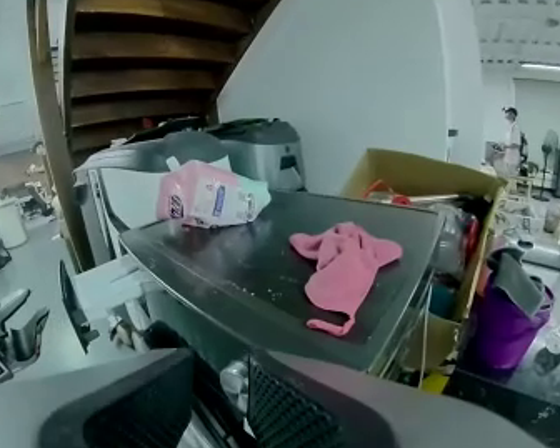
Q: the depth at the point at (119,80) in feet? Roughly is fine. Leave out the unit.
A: 4
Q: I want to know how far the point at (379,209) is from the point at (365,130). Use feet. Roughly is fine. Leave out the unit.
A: 3
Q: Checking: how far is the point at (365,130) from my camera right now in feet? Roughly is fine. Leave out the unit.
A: 5
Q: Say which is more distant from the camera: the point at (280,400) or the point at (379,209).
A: point at (379,209)
